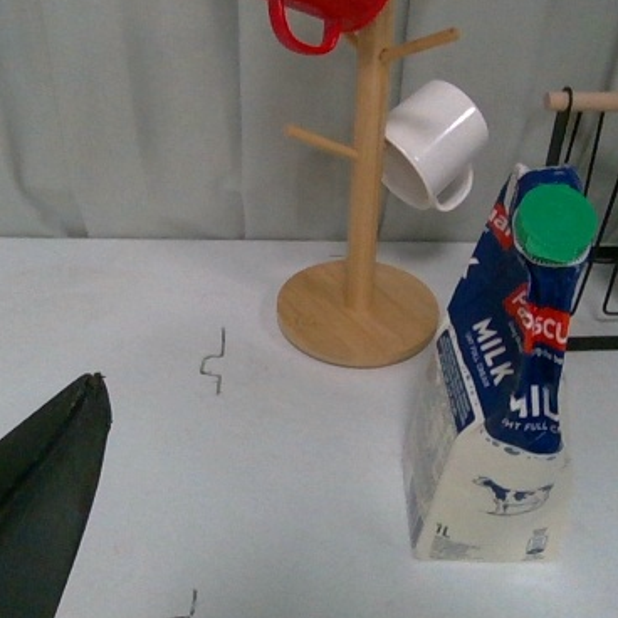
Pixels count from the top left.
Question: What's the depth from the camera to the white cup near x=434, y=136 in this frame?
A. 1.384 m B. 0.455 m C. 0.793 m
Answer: B. 0.455 m

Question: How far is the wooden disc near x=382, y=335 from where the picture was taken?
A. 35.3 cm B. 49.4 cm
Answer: B. 49.4 cm

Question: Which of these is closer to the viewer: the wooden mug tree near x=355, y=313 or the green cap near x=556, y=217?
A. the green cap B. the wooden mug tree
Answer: A. the green cap

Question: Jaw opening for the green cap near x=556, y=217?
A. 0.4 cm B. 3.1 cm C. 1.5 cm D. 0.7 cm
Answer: B. 3.1 cm

